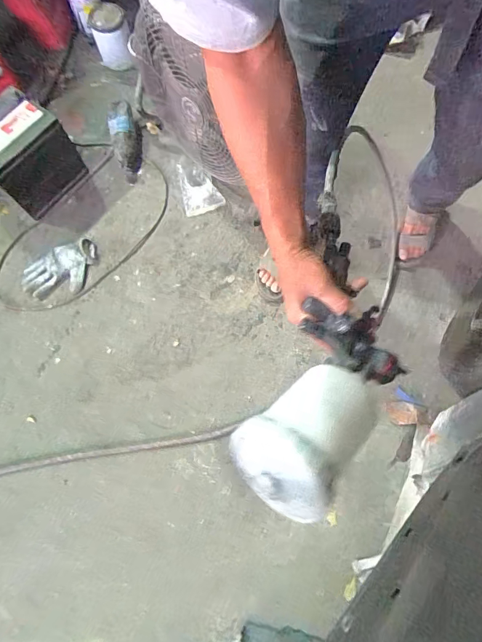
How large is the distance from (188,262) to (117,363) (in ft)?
1.07

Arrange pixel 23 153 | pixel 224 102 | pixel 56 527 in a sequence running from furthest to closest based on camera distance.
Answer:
pixel 23 153 → pixel 56 527 → pixel 224 102

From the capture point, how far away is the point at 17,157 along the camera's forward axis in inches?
35.65

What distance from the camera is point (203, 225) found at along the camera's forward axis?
1062 millimetres

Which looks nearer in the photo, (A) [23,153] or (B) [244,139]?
(B) [244,139]

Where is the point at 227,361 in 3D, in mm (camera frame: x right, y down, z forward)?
(-35, 104, 966)

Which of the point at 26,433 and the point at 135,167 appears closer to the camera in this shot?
the point at 26,433

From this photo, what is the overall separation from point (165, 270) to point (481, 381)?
2.495 feet

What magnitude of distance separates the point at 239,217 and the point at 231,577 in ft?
2.90

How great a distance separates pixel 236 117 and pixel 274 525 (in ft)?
2.72

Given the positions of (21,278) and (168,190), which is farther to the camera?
(168,190)

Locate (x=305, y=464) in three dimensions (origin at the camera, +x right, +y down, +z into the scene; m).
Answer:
(0.050, 0.112, 0.294)

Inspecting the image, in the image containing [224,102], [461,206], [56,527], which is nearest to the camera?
[224,102]

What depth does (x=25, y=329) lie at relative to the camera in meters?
0.95

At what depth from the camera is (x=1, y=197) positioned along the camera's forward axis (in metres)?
1.08

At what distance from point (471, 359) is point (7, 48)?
4.791 feet

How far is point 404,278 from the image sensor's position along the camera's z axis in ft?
3.33

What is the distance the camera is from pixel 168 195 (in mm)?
1080

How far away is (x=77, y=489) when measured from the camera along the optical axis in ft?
2.83

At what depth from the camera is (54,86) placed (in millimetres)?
1170

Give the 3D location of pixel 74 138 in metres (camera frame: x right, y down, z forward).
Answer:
(-0.475, -0.522, 1.072)

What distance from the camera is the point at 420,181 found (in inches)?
32.50

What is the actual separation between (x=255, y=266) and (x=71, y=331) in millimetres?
504
